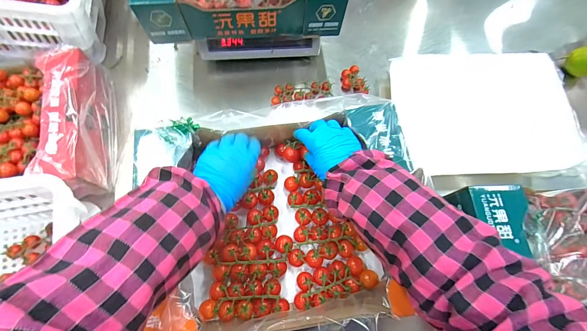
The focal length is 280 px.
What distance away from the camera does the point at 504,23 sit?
0.79 meters

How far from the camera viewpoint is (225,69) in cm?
70.1

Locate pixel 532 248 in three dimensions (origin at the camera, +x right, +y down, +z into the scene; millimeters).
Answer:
(324, 113, 384)

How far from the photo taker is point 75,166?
0.49 metres

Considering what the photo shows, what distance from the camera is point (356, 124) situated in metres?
0.43

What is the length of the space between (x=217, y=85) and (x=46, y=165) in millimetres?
366

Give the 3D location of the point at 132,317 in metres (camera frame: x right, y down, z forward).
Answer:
(-0.136, 0.129, 0.240)

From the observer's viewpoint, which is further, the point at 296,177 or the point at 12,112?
the point at 12,112

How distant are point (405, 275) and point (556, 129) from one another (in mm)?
628

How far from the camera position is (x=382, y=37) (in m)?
0.75

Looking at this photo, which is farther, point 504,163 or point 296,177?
point 504,163

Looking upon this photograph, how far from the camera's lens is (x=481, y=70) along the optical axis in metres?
0.76

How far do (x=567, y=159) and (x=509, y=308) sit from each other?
0.54 m

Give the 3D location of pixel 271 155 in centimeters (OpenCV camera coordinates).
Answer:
(-3.9, -1.8, 49.4)

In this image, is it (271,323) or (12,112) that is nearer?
(271,323)

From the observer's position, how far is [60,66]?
21.50 inches

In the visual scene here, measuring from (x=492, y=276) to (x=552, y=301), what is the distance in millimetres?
41

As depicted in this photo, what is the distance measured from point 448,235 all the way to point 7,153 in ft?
2.32

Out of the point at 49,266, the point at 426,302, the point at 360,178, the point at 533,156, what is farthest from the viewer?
the point at 533,156

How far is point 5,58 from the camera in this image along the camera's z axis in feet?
1.89

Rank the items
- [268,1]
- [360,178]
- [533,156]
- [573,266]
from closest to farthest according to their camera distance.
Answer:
[360,178] → [573,266] → [268,1] → [533,156]

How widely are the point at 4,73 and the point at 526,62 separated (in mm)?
1157

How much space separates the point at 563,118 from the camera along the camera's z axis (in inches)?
25.57
